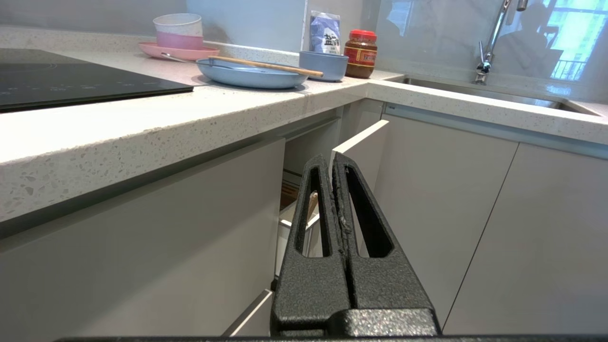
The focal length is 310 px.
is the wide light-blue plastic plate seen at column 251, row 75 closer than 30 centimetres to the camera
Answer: no
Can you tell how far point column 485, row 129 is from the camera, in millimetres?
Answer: 695 millimetres, roughly.
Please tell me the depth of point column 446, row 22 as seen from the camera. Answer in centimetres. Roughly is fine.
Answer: Maybe 110 centimetres.
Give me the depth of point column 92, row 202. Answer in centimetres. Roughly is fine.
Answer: 27 centimetres.
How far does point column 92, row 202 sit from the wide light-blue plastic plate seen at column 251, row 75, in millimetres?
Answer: Around 293 millimetres, point to point.
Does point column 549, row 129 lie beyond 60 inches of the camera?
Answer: no
